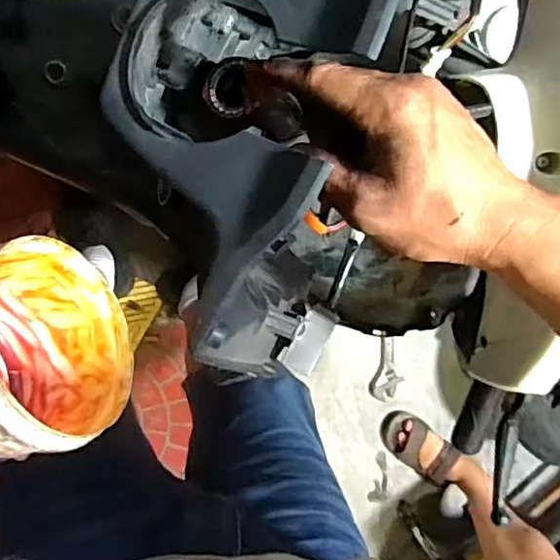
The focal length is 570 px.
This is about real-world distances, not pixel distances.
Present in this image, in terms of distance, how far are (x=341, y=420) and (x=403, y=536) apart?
33.7 centimetres

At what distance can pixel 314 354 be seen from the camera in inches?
17.98

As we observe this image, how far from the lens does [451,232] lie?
0.998ft

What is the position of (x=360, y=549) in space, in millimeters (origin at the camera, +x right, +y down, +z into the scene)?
(71, 259, 630)

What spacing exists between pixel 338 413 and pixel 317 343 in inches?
41.59

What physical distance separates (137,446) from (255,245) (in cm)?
50.1

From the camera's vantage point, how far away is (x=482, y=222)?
0.30 metres

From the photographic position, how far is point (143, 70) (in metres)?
0.37

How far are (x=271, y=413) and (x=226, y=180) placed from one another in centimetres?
50.8

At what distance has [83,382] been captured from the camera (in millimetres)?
375

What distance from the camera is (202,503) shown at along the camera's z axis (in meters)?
0.54

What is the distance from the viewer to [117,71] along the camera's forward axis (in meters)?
0.33

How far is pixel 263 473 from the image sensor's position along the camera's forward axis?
637mm

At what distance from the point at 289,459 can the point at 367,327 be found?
7.16 inches

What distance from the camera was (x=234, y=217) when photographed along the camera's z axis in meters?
0.31

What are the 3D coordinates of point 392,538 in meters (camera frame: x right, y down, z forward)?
(0.257, 0.622, 1.594)

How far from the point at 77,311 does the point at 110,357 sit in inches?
1.66

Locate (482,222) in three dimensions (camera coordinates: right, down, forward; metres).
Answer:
(0.096, -0.031, 0.301)
